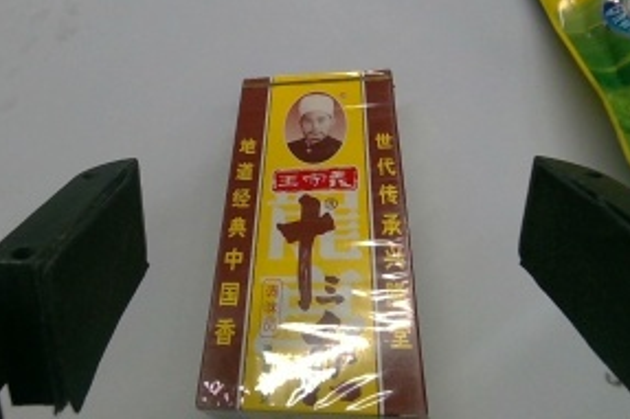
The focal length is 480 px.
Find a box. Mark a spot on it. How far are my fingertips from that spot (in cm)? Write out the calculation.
Where the fingertips would meet: pixel (322, 187), depth ≈ 11.4 cm
Box: pixel (310, 347), depth ≈ 12.7 cm
Ahead = object depth - fingertip depth = 12.7 - 11.4 = 1.3 cm
Right of the fingertips ≈ -0.2 cm
Down from the fingertips ≈ 4.4 cm
Distance = √(ahead² + right² + down²) = √(1.3² + (-0.2)² + 4.4²) = 4.6 cm
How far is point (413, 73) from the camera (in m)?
0.213
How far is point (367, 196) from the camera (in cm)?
15.2
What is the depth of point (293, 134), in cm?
17.1
